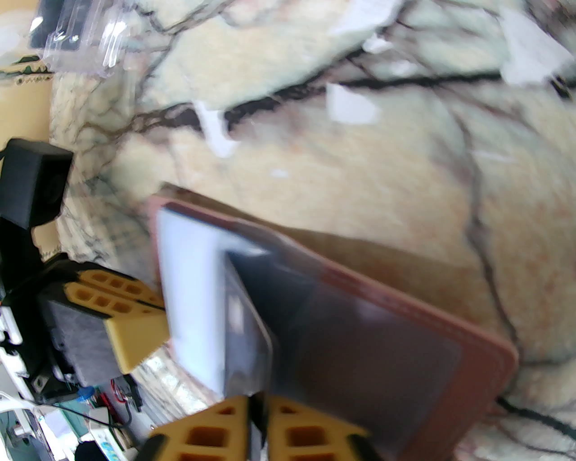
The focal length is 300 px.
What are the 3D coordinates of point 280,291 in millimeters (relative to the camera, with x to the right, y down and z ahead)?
(7, 19, 96)

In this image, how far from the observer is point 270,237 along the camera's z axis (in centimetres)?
10.1

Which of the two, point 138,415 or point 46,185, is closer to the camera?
point 46,185

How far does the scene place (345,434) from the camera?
5.8 centimetres

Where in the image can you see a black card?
(245, 329)

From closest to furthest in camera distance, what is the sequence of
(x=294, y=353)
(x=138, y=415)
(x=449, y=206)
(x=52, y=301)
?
(x=449, y=206) < (x=294, y=353) < (x=52, y=301) < (x=138, y=415)

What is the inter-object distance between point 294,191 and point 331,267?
2.6 cm

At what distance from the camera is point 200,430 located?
63 mm

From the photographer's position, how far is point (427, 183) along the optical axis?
0.209 feet

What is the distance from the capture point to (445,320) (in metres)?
0.063

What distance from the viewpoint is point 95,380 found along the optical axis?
139 mm

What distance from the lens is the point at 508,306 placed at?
0.171ft

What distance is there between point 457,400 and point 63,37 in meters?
0.303

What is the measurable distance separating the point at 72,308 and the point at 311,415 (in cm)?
12.2

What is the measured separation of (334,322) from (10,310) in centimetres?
14.8

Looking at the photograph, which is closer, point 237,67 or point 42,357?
point 237,67

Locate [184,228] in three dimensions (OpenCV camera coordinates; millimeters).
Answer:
(-31, -2, 121)

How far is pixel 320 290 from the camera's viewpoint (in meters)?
0.085
